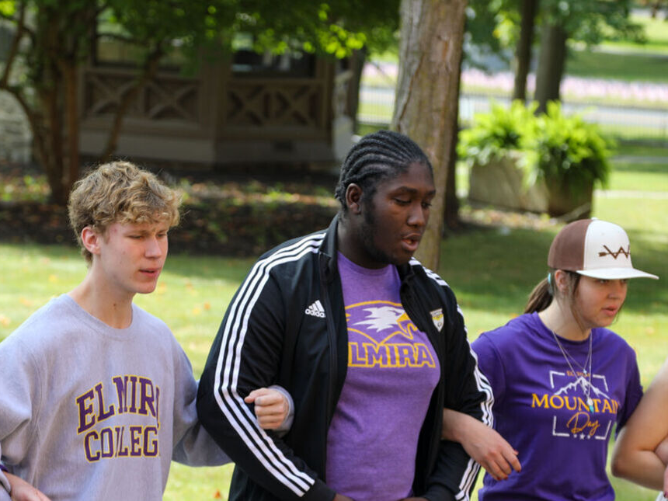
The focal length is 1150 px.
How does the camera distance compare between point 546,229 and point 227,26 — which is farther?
point 546,229

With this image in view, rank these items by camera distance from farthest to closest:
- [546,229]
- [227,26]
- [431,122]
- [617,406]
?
[546,229], [227,26], [431,122], [617,406]

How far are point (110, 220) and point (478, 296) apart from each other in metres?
8.54

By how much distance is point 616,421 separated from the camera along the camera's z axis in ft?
12.9

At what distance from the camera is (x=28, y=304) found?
10.2 meters

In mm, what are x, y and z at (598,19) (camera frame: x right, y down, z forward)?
(5826, -5098, 25168)

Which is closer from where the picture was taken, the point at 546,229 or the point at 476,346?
the point at 476,346

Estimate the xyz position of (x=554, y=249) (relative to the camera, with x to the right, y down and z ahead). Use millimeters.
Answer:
(739, -3, 3835)

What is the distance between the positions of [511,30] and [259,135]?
1099cm

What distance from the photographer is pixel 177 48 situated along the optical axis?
1614 cm

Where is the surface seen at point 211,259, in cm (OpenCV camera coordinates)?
(-138, 11, 1303)

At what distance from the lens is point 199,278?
38.6 feet

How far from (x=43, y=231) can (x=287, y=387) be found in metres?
11.5

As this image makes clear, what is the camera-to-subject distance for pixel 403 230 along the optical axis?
326cm

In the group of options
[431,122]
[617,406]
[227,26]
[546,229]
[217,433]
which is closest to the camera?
[217,433]

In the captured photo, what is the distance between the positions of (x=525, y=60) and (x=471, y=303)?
9011 millimetres

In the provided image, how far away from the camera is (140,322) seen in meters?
3.25

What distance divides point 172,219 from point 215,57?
12455mm

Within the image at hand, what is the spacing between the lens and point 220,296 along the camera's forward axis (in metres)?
10.8

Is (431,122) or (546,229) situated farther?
(546,229)

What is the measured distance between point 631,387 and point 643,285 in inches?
364

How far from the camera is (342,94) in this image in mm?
23095

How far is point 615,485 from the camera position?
21.3 ft
